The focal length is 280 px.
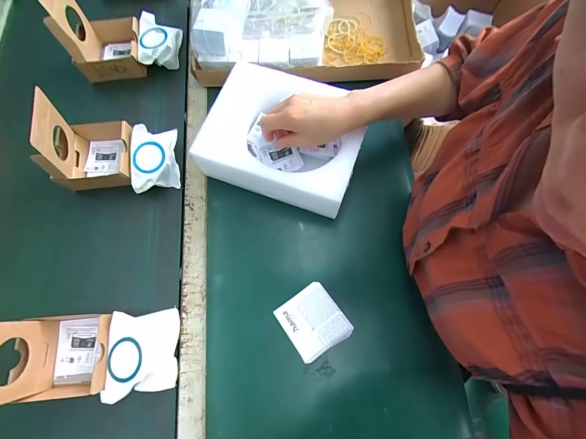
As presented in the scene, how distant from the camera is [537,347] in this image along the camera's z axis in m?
0.20

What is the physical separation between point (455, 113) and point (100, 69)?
62.2 centimetres

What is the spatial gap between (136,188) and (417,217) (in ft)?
1.41

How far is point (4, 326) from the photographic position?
0.33m

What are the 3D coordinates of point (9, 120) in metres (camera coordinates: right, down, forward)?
(-0.510, -0.177, 0.502)

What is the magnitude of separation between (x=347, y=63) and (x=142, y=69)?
0.39 metres

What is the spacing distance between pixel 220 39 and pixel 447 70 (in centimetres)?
34.9

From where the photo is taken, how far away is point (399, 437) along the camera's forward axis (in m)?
0.38

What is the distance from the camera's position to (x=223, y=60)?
489mm

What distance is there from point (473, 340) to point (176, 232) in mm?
471

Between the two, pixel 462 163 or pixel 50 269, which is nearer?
pixel 462 163

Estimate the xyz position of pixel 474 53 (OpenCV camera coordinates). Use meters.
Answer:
(0.225, -0.206, 0.347)

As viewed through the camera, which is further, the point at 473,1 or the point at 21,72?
the point at 473,1

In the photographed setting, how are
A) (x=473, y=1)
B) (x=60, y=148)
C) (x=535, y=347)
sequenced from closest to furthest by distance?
(x=535, y=347) < (x=60, y=148) < (x=473, y=1)

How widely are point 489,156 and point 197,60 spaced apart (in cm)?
47.4

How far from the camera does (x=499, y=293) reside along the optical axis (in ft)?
0.74

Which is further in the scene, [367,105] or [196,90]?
[196,90]

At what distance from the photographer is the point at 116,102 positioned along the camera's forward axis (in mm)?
563

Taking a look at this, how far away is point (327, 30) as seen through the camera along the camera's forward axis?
54.4 centimetres

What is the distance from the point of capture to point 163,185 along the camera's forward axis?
0.47m

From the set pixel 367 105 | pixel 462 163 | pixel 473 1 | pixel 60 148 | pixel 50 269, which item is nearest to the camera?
pixel 462 163

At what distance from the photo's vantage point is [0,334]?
12.85 inches

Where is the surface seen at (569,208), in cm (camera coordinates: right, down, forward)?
(8.9, -0.3, 9.0)
